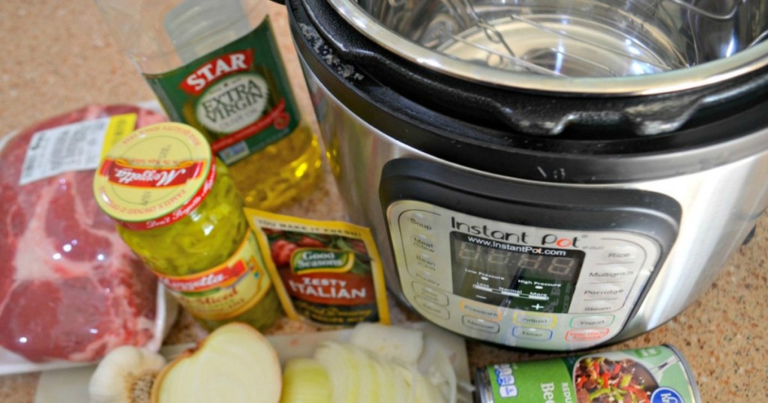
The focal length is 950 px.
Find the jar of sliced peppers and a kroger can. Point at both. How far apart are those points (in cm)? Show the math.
Jar of sliced peppers: pixel (187, 224), depth ≈ 51.1 cm
Kroger can: pixel (591, 379), depth ≈ 51.2 cm
Difference across the image ≈ 23.2 cm
Depth difference = 51.2 − 51.1 = 0.1 cm
Straight-line distance = √(difference across the image² + depth difference²) = √(23.2² + 0.1²) = 23.2 cm
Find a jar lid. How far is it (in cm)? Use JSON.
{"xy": [155, 176], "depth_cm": 50.4}
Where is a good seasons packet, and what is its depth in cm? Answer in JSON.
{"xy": [322, 270], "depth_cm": 55.3}
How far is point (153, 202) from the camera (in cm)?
48.9
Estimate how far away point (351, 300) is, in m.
0.569
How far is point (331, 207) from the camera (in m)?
0.643
